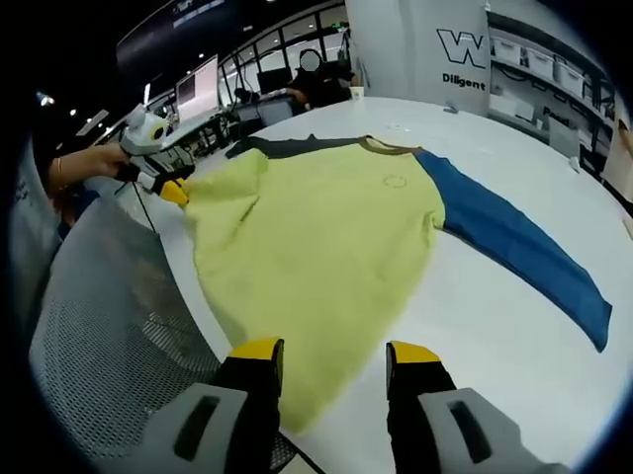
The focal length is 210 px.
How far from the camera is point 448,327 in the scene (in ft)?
0.460

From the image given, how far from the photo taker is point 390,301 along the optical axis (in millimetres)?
164

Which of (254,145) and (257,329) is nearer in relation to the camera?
(257,329)

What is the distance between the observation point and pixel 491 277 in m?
0.159

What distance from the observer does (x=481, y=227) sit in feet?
0.656

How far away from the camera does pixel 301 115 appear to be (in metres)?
0.753

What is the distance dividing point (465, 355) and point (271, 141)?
0.593 meters

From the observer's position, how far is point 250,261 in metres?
0.219

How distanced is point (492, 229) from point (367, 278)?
0.560 feet

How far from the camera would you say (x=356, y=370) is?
0.428 feet

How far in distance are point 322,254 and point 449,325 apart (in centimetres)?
13.6

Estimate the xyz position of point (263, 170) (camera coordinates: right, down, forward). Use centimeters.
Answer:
(-11.8, -14.3, 35.4)

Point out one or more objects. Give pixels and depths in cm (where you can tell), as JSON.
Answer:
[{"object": "shirt", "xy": [316, 237], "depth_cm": 22.6}, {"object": "blue sleeve", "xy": [519, 247]}, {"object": "counter", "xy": [514, 365]}]

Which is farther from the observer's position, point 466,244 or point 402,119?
point 402,119

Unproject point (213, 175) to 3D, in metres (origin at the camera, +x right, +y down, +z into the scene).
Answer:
(-0.177, -0.112, 0.275)

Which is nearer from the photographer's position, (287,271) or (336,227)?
(287,271)

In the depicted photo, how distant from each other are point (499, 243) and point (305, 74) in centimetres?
218.4

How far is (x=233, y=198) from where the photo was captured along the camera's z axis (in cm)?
29.5
